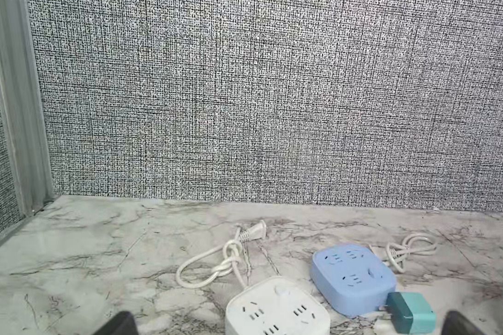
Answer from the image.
Q: If the photo were cut along a vertical line running between the dark teal plug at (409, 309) and the white power strip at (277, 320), which piece would hold the dark teal plug, the left or right one?
A: right
Q: If you removed whichever of the white power strip or the dark teal plug is further right in the image, which would remain?
A: the white power strip
Q: Which would leave more of the scene visible when the robot holds it up to its camera, the white power strip or the dark teal plug?
A: the dark teal plug
Q: If each had a box made to fit it snugly and you swapped their boxes, which would not fit in its new box, the white power strip or the dark teal plug?
A: the white power strip
